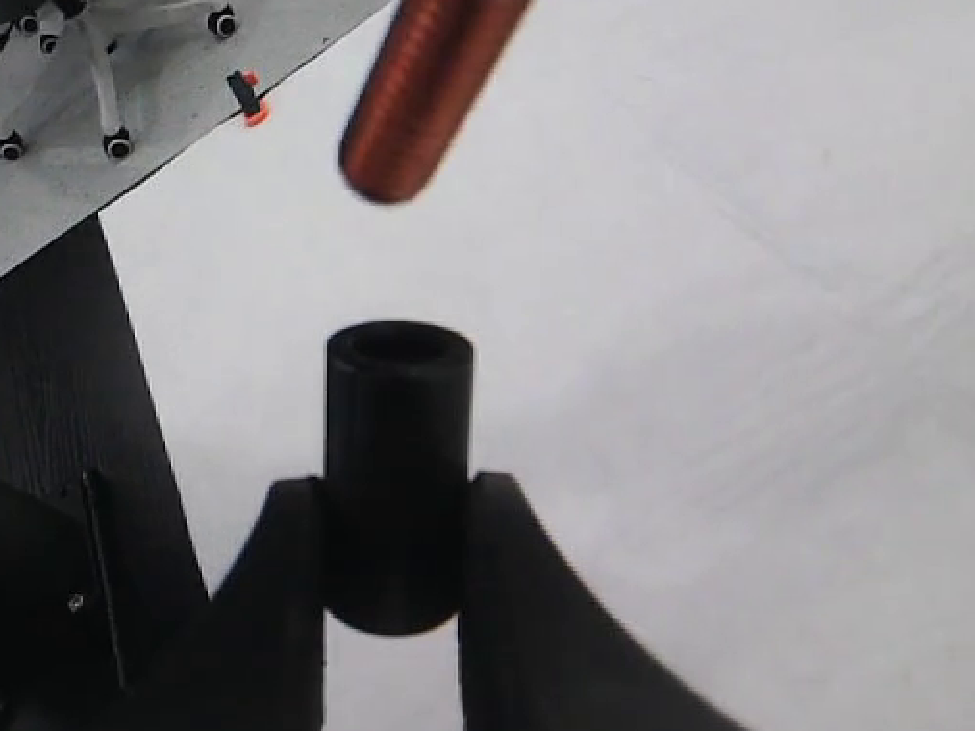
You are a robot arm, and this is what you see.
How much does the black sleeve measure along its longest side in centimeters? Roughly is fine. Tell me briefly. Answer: Roughly 4 cm.
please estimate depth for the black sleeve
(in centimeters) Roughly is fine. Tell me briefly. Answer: I'd say 11 cm.
